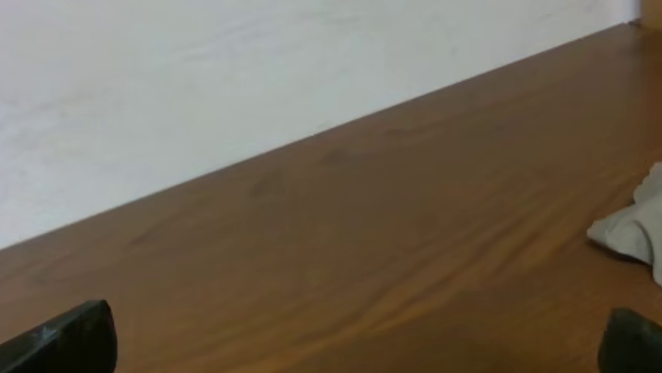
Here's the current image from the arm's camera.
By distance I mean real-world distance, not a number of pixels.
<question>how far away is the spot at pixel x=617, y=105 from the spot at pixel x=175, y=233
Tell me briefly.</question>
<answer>Around 465 mm, point to point.</answer>
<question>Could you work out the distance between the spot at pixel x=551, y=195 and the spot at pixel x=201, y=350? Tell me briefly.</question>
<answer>Estimated: 292 mm.</answer>
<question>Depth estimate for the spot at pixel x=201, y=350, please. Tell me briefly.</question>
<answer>I'd say 362 mm.</answer>
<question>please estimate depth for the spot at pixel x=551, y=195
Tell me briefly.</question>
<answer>Roughly 389 mm from the viewpoint.</answer>
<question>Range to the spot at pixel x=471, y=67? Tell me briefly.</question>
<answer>I'd estimate 625 mm.</answer>
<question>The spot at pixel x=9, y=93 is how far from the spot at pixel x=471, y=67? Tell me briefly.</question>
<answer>It comes to 533 mm.</answer>
